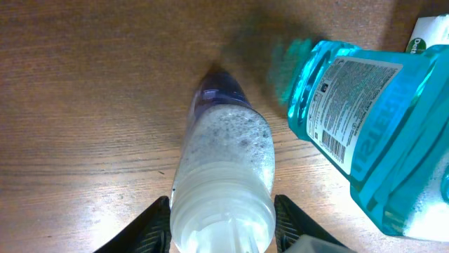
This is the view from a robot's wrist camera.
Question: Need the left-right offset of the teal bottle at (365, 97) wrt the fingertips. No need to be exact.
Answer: Right 7 centimetres.

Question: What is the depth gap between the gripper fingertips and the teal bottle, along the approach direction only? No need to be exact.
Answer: About 3 centimetres.

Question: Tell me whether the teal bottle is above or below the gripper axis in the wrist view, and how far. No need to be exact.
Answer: Up 4 centimetres.

